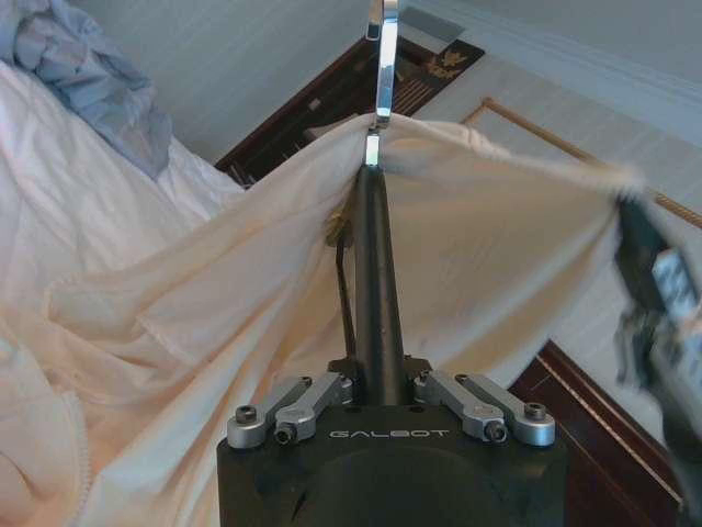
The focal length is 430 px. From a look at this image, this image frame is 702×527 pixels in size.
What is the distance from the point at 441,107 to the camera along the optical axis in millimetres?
2786

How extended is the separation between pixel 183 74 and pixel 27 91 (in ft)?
9.386

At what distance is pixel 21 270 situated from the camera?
1.286 feet

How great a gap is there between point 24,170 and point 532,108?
2.515 meters

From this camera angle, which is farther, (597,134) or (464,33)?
(464,33)

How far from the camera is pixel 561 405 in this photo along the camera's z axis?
5.321 ft

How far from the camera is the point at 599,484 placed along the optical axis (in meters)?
1.460

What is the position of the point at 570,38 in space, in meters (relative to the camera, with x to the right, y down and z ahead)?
(1.250, -1.323, 2.478)

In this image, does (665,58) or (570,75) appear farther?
(570,75)

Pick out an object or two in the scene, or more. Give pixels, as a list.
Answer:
- cream fabric (471,251)
- hook (383,66)
- hanger (376,275)

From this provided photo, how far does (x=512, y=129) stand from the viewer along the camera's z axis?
2.427 metres

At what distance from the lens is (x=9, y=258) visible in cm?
38.7

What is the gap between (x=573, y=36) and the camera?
2.449 m

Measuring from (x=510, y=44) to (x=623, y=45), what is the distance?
731mm

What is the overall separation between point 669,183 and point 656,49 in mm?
696

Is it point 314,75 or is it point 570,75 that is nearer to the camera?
point 570,75

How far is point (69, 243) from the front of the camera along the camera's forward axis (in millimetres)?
484

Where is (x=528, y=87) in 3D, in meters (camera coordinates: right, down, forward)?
(1.023, -1.065, 2.533)
